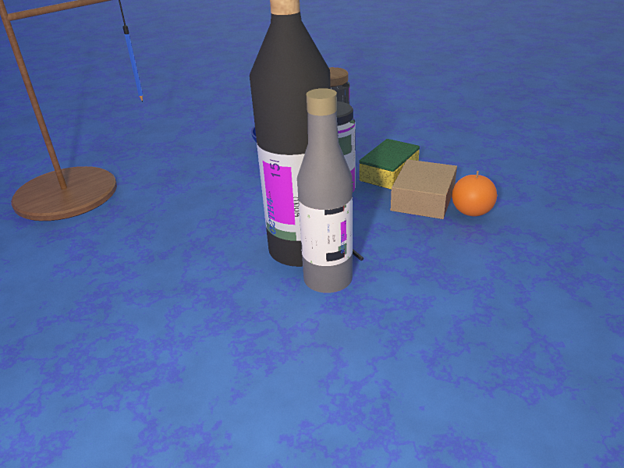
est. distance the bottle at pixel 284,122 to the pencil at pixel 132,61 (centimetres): 40.2
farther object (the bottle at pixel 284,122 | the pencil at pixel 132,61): pencil
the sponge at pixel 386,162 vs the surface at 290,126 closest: surface at 290,126
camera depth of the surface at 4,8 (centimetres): 69.9
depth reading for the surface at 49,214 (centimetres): 78.8
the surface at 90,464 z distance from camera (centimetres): 46.0
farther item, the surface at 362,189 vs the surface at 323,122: surface at 362,189
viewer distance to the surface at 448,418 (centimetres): 48.2
